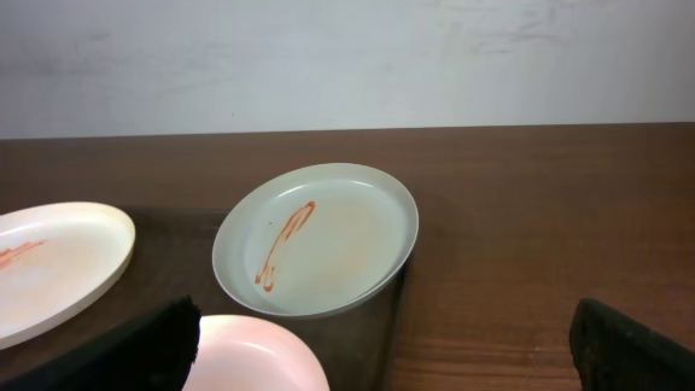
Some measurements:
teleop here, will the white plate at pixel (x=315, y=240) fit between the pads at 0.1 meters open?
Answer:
no
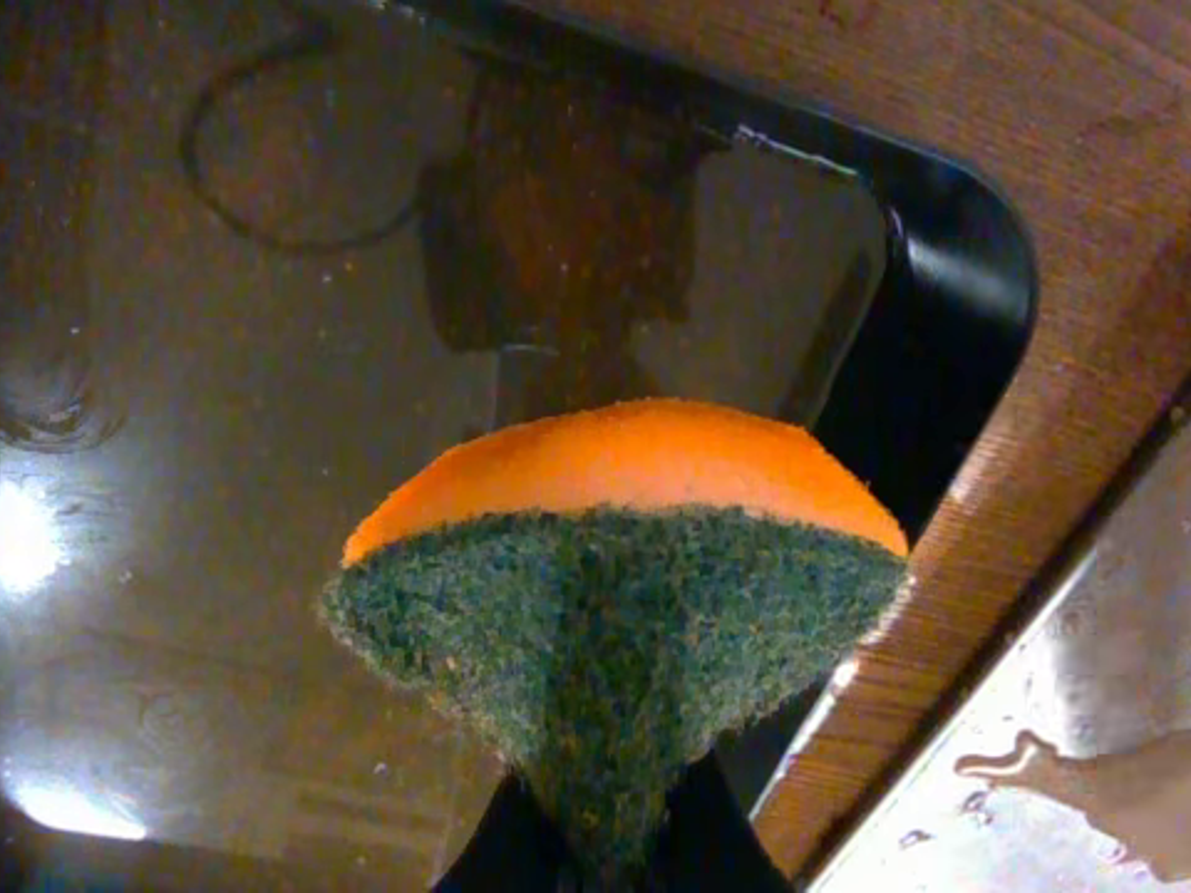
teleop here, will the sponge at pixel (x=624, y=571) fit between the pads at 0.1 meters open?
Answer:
yes
